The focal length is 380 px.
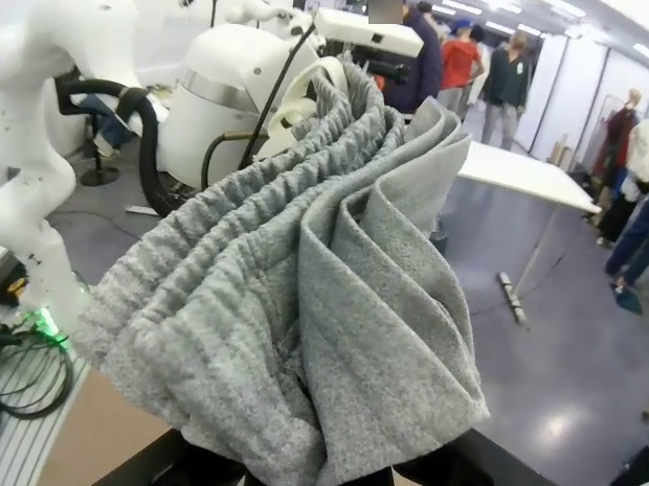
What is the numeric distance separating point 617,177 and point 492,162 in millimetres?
2411

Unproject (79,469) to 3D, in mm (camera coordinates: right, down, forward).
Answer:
(-361, 329, 399)

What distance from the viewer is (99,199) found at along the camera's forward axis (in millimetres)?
2566

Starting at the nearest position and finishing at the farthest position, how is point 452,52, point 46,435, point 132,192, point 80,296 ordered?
point 46,435 → point 80,296 → point 132,192 → point 452,52

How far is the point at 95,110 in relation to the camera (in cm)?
231.7

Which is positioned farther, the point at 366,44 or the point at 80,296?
the point at 80,296

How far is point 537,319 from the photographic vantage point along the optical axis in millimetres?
2073

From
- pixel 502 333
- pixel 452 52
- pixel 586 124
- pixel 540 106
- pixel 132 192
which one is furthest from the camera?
pixel 540 106

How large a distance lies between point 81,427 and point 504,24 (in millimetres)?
6852

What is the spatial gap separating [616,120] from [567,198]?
7.827ft

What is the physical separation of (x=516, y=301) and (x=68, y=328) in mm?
2287

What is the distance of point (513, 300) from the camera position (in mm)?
2149

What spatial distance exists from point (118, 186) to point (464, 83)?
3.319 metres

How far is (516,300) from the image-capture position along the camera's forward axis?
2.150 metres

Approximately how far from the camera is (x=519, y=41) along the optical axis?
126.56 inches

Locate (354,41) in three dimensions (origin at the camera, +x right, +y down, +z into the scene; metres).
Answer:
(0.020, -0.139, 0.236)

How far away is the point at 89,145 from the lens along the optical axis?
3308 millimetres

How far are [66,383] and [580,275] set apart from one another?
321.9 centimetres

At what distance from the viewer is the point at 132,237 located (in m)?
2.242

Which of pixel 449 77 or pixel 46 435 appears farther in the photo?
pixel 449 77

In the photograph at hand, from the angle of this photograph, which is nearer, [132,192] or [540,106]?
[132,192]

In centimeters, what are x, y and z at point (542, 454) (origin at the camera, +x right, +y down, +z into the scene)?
(97.6, 94.0, 131.0)

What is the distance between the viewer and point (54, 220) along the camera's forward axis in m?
2.273
